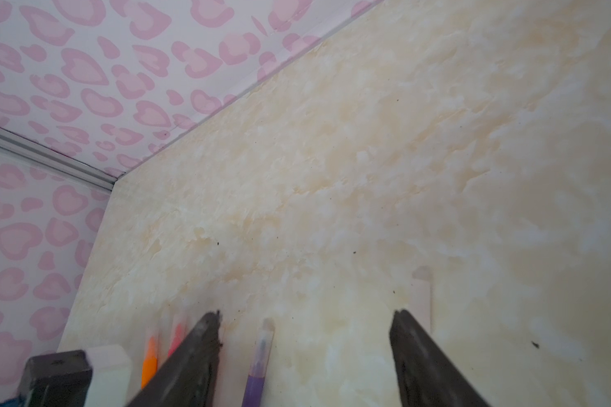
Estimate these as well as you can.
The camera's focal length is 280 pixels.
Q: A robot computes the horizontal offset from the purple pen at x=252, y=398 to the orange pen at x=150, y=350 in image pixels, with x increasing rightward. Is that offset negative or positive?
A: negative
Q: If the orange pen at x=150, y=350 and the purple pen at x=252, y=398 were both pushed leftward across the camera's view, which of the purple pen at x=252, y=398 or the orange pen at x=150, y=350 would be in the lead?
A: the orange pen
